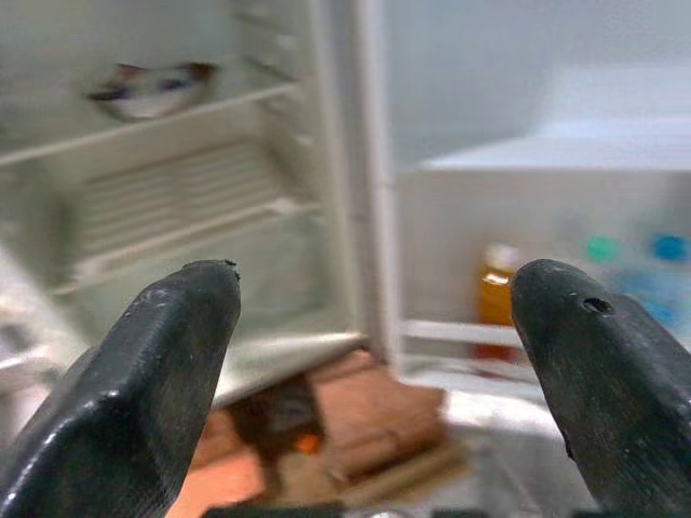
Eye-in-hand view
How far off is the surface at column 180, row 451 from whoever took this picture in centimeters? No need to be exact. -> 7 cm
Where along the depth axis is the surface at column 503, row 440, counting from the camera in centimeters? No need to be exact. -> 84 cm
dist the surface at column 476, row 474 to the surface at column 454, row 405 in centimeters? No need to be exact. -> 13 cm
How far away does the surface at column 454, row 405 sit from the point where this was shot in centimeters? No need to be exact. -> 90 cm
